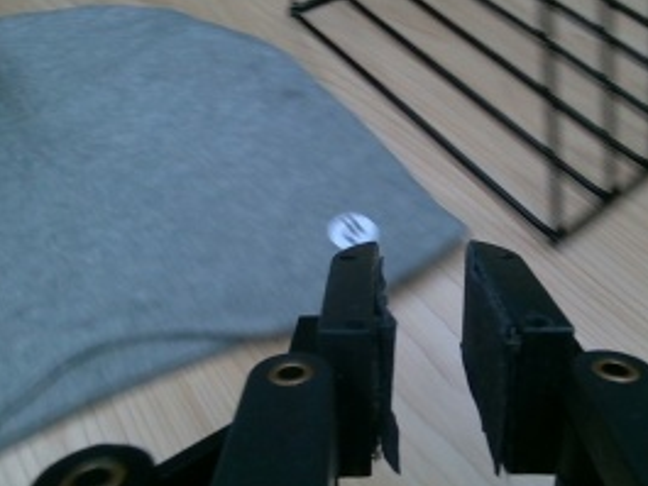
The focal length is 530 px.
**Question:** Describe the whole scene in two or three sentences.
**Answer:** A piece of grey cloth with a small round white patch lies on a light wood-grain surface. A black wire rack sits at the upper right. The two dark jaws of a gripper reach in from the bottom of the view.

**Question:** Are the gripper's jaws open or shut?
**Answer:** Open, with a gap between them

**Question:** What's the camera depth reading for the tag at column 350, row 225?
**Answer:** 20.9 cm

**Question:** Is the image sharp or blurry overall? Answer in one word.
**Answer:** Blurry

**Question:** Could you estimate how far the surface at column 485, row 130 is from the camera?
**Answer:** 23.6 cm

